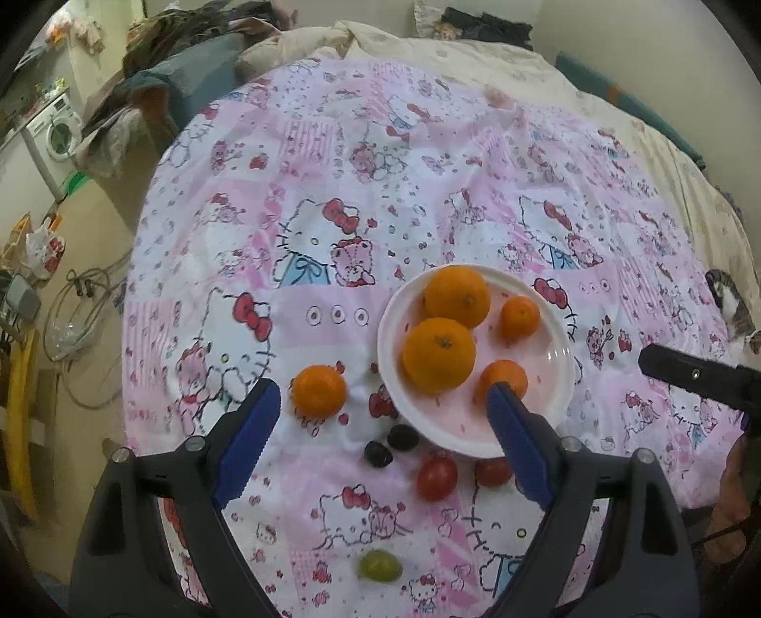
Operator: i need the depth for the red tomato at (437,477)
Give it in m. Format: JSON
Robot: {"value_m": 0.197}
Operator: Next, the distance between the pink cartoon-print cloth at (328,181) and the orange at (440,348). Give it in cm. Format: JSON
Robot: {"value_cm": 27.7}
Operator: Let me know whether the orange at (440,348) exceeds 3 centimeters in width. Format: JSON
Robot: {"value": true}
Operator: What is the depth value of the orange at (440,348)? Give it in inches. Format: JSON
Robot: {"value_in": 8.7}
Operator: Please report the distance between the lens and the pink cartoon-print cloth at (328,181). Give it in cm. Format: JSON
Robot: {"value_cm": 37.0}
